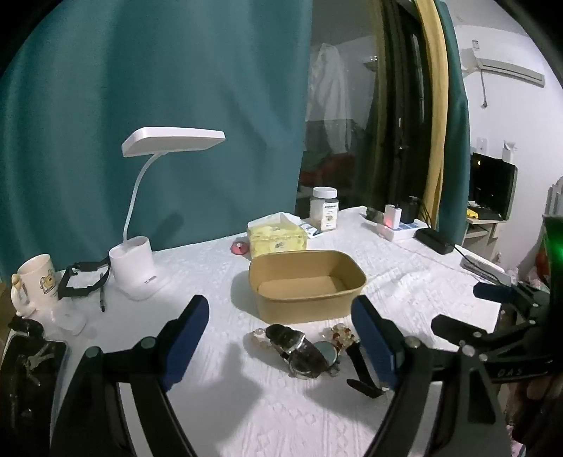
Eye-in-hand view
When you look at this picture and think about how far things are from the camera, which would you say is nearer, the jar or the white desk lamp?
the white desk lamp
How long is the jar in actual size?
11.9 centimeters
Compare the tan tray with the yellow tissue pack: which one is closer to the camera?
the tan tray
What would you say the width of the jar is?
7.9 centimeters
